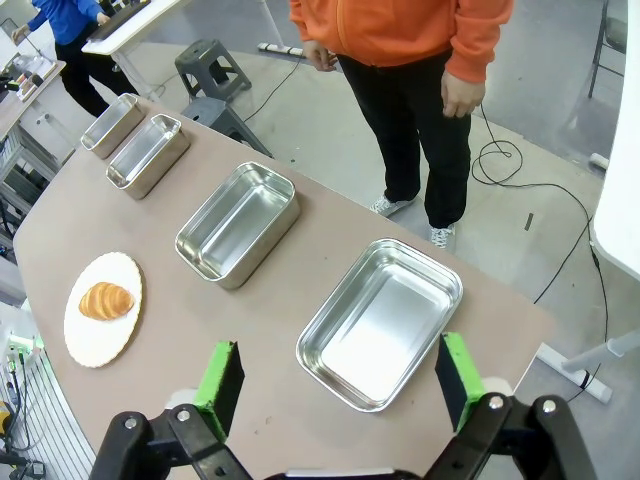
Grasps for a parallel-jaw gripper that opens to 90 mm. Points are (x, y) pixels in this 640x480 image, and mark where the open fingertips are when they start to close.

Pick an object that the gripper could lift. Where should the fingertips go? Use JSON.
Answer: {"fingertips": [[289, 337], [357, 318]]}

